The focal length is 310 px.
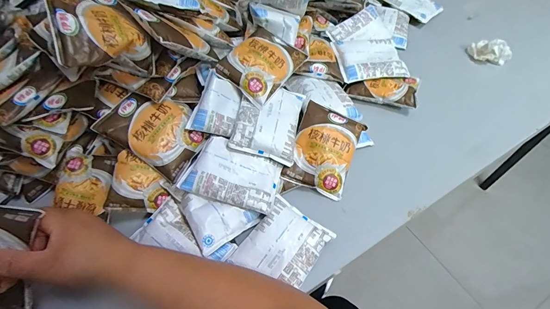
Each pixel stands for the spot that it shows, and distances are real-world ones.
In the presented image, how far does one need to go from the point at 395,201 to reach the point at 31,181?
1.805 feet

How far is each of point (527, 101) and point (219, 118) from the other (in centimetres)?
53.6

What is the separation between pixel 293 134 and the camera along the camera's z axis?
45.8cm

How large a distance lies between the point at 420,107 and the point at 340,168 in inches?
8.66

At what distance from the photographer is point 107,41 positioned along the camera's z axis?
0.359 metres

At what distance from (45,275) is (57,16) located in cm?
27.3

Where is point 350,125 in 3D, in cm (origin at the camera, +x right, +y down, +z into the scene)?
(11.4, -4.4, 46.7)

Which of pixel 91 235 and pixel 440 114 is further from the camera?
pixel 440 114

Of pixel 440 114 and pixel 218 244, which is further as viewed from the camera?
pixel 440 114

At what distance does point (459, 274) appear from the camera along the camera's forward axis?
118.5 cm

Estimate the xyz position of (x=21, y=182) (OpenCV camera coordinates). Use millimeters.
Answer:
(-385, 43, 472)

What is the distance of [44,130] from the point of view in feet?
1.415

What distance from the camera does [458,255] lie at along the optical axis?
1.240 meters

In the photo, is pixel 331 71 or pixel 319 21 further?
pixel 319 21

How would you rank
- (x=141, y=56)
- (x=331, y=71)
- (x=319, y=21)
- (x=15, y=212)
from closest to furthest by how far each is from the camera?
(x=15, y=212)
(x=141, y=56)
(x=331, y=71)
(x=319, y=21)

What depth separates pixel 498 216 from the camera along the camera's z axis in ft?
4.319

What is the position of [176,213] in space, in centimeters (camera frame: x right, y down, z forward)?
(-13.6, 8.2, 42.7)

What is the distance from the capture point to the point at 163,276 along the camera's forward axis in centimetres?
32.1

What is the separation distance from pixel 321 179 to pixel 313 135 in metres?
0.065

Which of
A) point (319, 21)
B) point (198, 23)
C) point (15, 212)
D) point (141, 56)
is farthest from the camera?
point (319, 21)

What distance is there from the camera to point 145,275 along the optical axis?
0.320 meters

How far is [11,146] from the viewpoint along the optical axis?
0.428 metres

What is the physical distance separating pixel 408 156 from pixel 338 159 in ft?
0.446
